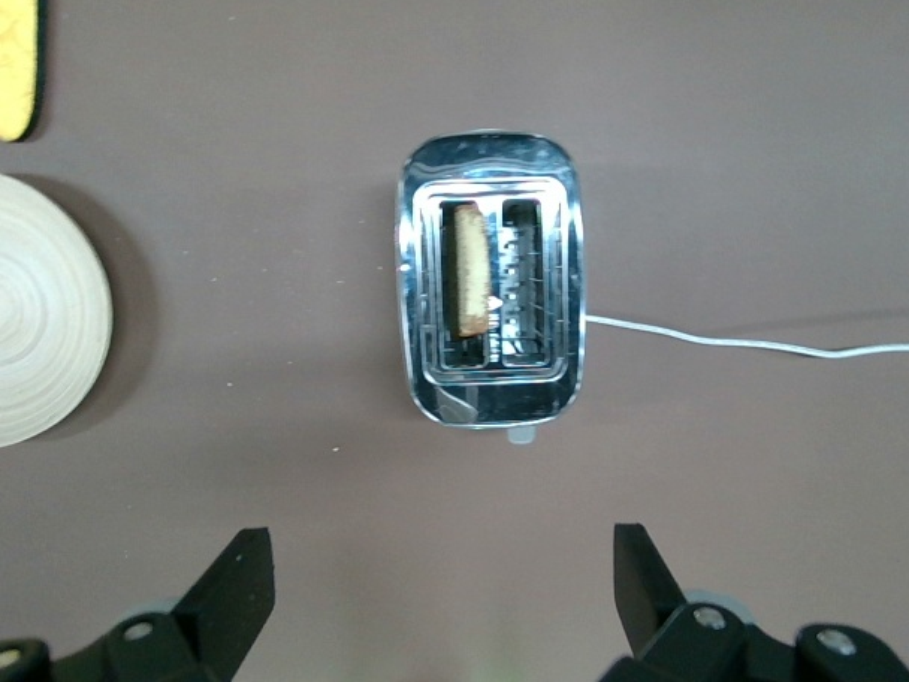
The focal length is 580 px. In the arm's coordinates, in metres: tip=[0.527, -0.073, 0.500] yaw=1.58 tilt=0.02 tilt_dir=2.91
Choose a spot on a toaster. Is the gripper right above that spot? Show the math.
Toaster: pixel (489, 247)
Where the gripper would land: (463, 357)
Offset right in the picture ≈ 0.023 m
Offset up in the picture ≈ 0.094 m
Picture right, in the arm's axes = (cos(yaw), sin(yaw)) = (cos(1.58), sin(1.58)) = (-0.009, 1.000)
Picture up, in the arm's axes = (-sin(yaw), cos(yaw)) = (-1.000, -0.009)
Move = offset right × picture right + offset up × picture up = 0.023 × (-0.009, 1.000) + 0.094 × (-1.000, -0.009) = (-0.094, 0.022) m
Goal = tip + move = (0.527, -0.073) + (-0.094, 0.022) = (0.433, -0.051) m
Distance to move = √((-0.094)² + 0.022²) = 0.097 m
Lined up (within 0.02 m)? 0.097 ≥ 0.02, so no
